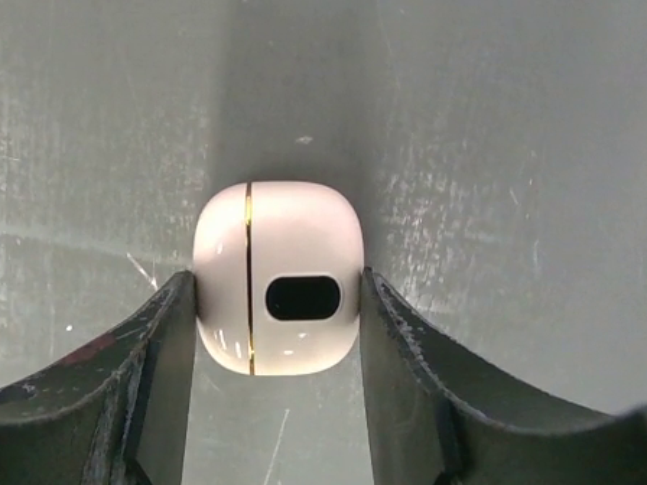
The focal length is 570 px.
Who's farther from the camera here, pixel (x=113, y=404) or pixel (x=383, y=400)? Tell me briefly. pixel (x=383, y=400)
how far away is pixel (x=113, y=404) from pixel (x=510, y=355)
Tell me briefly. Somewhere around 13.6 centimetres.
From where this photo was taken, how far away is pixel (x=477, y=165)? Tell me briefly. I'd estimate 15.8 centimetres.
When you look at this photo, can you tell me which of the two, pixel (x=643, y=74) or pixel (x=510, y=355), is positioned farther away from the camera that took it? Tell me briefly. Pixel (x=510, y=355) is the more distant one.
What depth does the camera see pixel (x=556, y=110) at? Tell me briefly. 15.3 centimetres or so.
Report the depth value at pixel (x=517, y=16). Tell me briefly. 14.5 centimetres or so.
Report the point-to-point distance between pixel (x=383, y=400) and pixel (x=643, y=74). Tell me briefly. 11.2 centimetres
